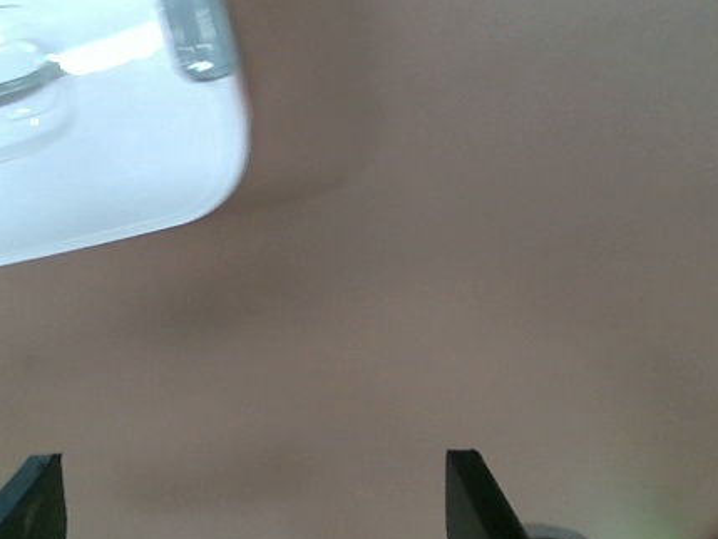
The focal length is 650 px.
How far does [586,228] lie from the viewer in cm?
56.6

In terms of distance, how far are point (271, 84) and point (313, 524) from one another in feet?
1.45

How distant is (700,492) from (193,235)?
0.52 meters

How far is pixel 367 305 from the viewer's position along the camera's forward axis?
60.0 centimetres

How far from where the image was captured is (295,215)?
57.8 cm

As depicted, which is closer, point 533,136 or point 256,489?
point 533,136

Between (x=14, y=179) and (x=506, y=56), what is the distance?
388 millimetres

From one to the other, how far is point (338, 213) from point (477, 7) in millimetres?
205

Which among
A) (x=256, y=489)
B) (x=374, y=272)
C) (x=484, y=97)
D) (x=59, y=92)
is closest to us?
(x=59, y=92)

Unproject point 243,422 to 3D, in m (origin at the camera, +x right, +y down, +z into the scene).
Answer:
(-0.116, 0.152, 0.647)

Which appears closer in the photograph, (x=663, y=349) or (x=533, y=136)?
(x=533, y=136)

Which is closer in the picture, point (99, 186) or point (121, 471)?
point (99, 186)

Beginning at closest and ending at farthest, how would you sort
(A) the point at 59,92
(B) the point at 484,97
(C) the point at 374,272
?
(A) the point at 59,92, (B) the point at 484,97, (C) the point at 374,272

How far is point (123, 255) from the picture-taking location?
600 millimetres

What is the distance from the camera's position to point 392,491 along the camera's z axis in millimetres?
658

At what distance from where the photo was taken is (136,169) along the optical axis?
419 millimetres

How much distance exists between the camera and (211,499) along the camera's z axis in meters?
0.68

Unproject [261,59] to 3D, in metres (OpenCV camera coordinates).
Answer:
(-0.083, -0.179, 0.537)

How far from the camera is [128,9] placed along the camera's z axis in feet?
1.25

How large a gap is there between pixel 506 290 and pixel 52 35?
16.36 inches

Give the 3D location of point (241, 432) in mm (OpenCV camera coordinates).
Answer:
(-118, 163, 651)

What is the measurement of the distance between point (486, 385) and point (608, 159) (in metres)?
0.23

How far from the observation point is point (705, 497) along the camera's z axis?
0.64 metres
